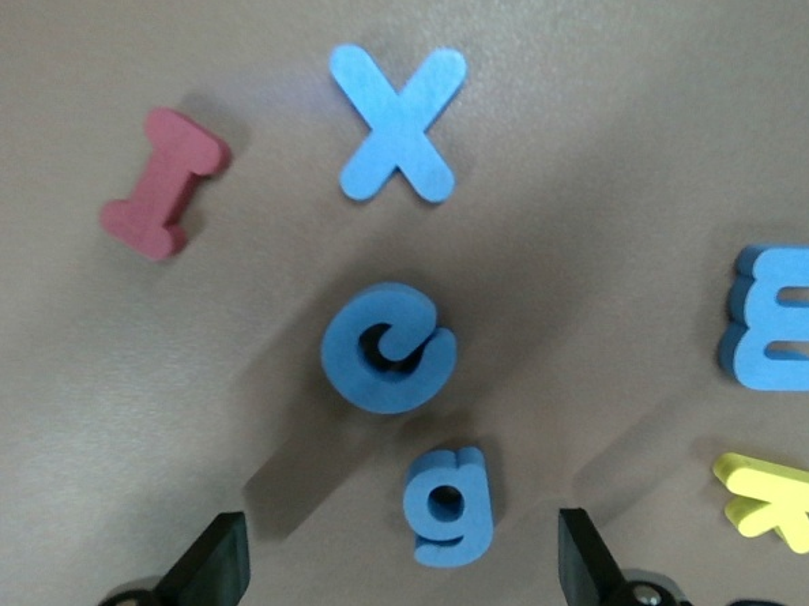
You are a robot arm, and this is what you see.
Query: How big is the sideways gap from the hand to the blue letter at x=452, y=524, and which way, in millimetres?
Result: 15 millimetres to the right
